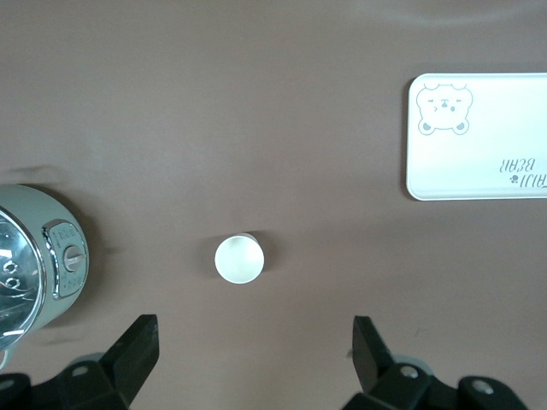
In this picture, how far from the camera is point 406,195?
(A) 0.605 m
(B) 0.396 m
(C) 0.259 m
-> A
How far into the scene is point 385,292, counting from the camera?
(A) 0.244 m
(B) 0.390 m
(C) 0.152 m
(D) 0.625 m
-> D
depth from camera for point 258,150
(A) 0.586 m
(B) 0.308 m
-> A
